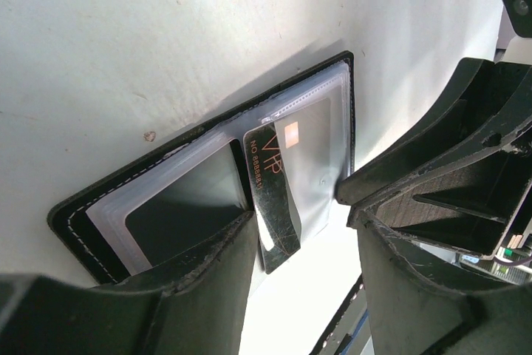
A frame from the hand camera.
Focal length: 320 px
<question>For the next grasp on the dark glossy credit card seen at 273,200, shift left or shift right?</question>
<answer>left</answer>
<question>For the next grasp on the black cover seen at 74,222, shift left or shift right?</question>
<answer>left</answer>
<question>Would the hand remain short of the dark glossy credit card seen at 273,200 following a 0.02m forward move along its axis? Return a boolean.</question>
<answer>False</answer>
